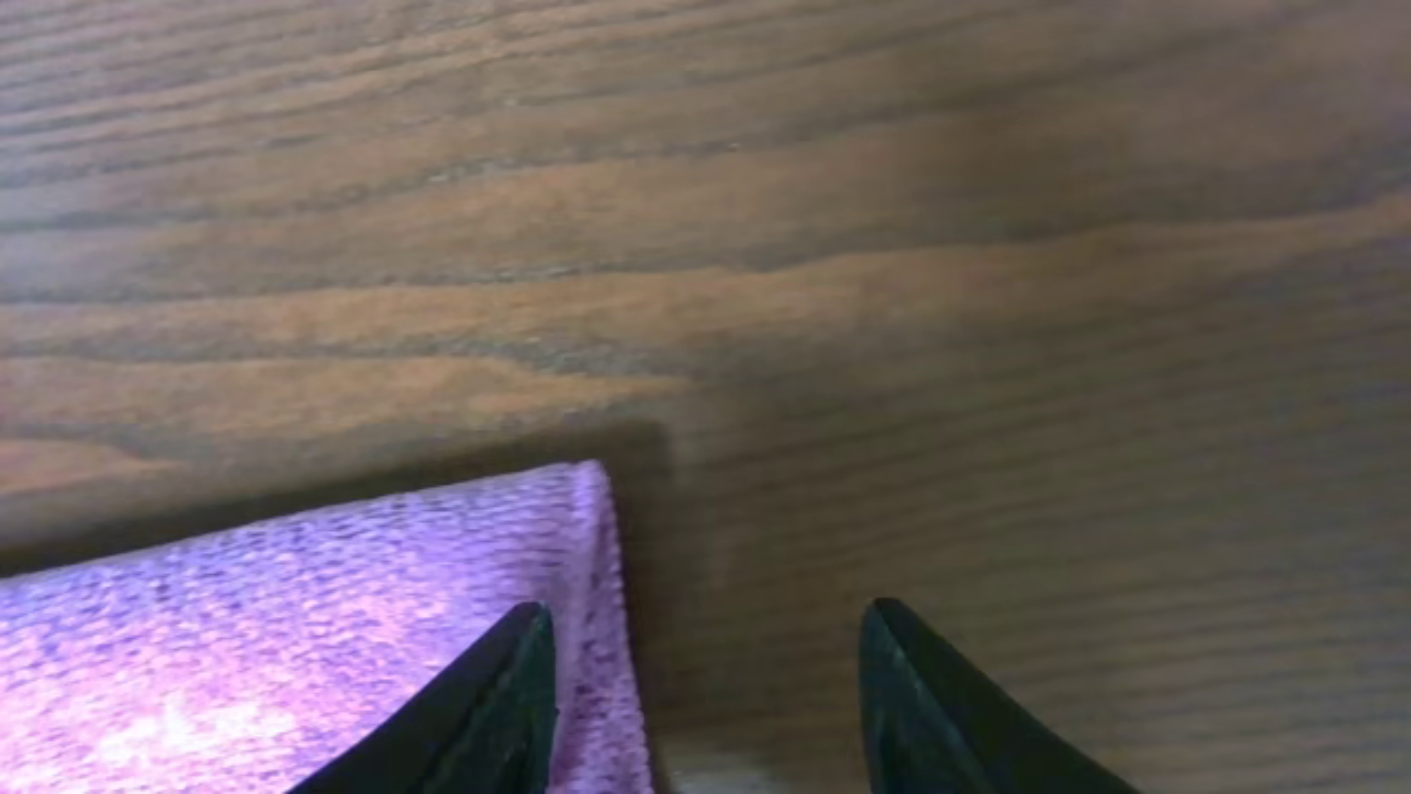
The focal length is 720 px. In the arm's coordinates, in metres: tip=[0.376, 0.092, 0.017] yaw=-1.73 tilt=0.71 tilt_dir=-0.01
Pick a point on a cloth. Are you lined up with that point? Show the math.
Cloth: pixel (212, 653)
Spot straight below the gripper: (718, 643)
Gap right in the picture ≈ -0.085 m
Gap up in the picture ≈ -0.002 m
Picture right, in the arm's axes = (cos(yaw), sin(yaw)) = (cos(-1.73), sin(-1.73)) = (-0.159, -0.987)
Picture up, in the arm's axes = (-sin(yaw), cos(yaw)) = (0.987, -0.159)
Move = gap right · picture right + gap up · picture up = -0.085 · (-0.159, -0.987) + (-0.002) · (0.987, -0.159) = (0.012, 0.084) m
New position = tip + move = (0.376, 0.092) + (0.012, 0.084) = (0.388, 0.176) m
Distance to move = √(0.012² + 0.084²) = 0.085 m
Lined up (within 0.02 m)? 0.085 ≥ 0.02, so no
